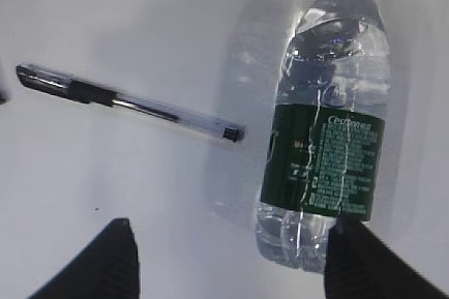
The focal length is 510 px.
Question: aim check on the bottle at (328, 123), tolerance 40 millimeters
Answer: No

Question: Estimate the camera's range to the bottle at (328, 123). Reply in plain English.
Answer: It's about 254 millimeters away.

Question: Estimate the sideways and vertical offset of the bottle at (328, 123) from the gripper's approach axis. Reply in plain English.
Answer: Move the gripper 53 millimeters to the right and 31 millimeters down.

